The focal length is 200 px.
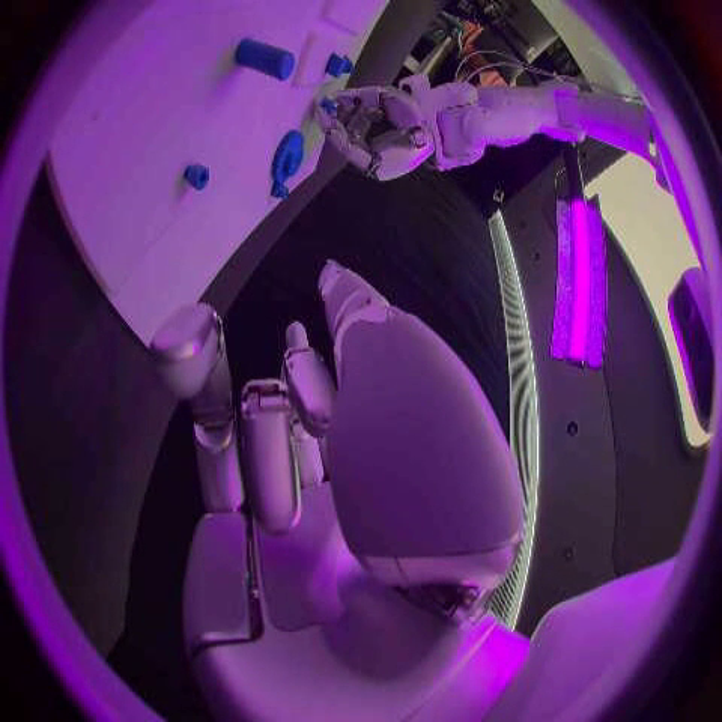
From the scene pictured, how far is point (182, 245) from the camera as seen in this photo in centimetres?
12.6
